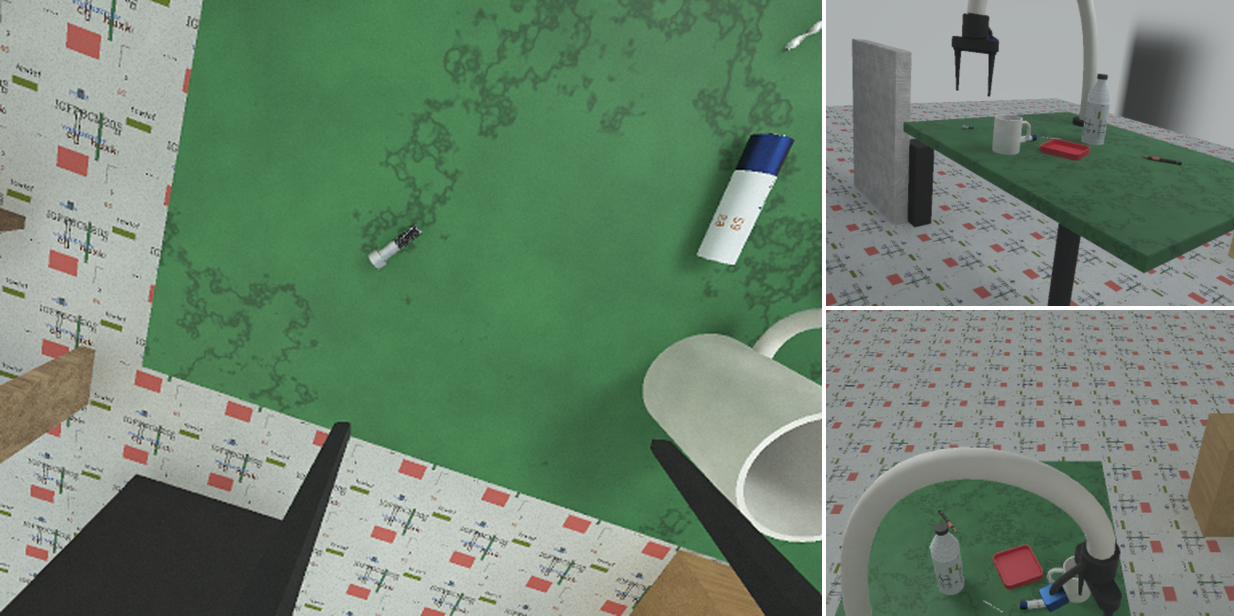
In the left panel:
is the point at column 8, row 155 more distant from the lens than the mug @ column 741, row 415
Yes
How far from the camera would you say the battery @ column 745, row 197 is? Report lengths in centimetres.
21.3 centimetres
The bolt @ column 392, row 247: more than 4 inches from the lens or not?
Yes
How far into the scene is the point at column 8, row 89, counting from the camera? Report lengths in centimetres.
104.3 centimetres
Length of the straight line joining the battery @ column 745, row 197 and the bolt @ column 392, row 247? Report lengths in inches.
7.3 inches
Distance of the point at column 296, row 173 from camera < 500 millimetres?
Yes
